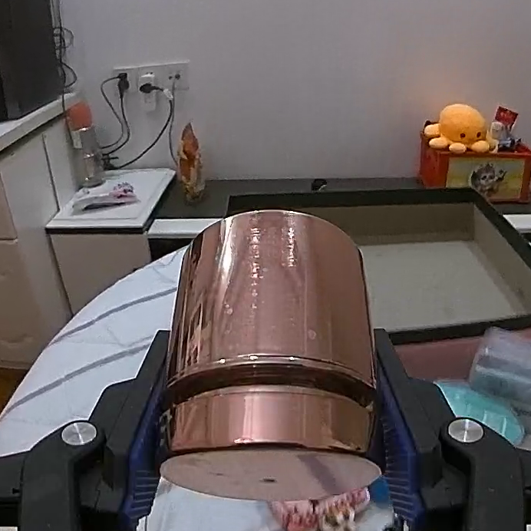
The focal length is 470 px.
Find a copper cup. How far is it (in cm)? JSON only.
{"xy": [271, 380], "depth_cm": 7.6}
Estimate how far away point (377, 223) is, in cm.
51.5
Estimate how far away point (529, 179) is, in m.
1.27
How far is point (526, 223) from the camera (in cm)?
118.1
